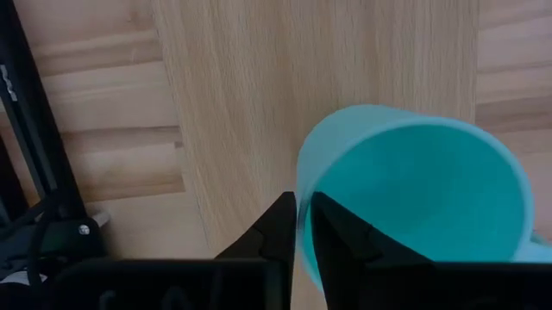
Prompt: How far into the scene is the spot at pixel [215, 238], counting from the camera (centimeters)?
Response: approx. 21.7 cm

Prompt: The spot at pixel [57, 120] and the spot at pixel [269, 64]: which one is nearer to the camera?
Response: the spot at pixel [269, 64]

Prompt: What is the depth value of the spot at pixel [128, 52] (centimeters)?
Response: approx. 22.3 cm

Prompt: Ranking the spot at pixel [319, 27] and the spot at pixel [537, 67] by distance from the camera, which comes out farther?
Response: the spot at pixel [537, 67]

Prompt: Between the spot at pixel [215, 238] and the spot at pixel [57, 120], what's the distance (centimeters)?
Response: approx. 17.5 cm

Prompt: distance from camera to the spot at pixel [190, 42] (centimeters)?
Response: approx. 17.8 cm

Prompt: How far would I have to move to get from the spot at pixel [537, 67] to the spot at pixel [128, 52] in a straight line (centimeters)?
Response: approx. 31.9 cm

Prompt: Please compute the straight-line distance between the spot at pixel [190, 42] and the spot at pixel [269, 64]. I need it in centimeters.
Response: approx. 5.3 cm

